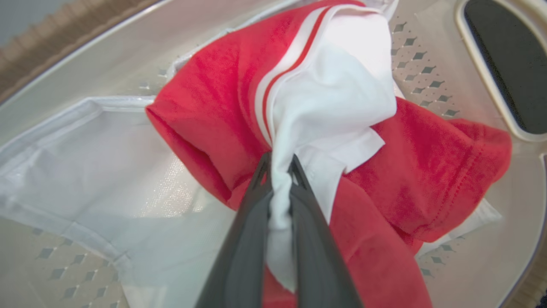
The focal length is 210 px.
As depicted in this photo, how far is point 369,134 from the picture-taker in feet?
0.396

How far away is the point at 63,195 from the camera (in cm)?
10.3

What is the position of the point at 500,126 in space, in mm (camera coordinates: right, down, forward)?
(149, -13, 129)

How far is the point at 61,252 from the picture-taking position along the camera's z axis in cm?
11.1

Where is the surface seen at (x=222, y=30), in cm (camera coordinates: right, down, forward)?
(-2.9, -6.6, 11.6)

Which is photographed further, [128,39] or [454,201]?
[454,201]

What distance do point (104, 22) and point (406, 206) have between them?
0.565 feet

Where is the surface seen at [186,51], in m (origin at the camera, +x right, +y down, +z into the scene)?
(-0.048, -0.052, 0.111)

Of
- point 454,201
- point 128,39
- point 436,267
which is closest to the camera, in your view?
point 128,39

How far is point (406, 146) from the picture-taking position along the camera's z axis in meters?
0.130

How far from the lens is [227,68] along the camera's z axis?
0.337 ft

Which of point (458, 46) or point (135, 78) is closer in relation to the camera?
point (135, 78)

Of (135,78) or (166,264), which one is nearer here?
(135,78)

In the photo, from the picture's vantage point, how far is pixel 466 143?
0.117 m

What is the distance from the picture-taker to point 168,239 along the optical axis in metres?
0.157

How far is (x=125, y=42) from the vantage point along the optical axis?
87 millimetres

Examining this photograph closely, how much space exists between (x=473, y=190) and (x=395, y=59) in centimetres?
10.9

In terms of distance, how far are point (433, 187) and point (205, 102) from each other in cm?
13.6

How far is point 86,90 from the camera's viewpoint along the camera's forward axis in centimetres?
9.1

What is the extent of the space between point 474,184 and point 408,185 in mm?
37

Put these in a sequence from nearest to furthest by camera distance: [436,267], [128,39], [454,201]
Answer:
[128,39] → [454,201] → [436,267]

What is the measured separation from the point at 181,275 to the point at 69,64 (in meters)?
0.149

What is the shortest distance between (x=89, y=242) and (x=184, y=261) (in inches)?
2.50
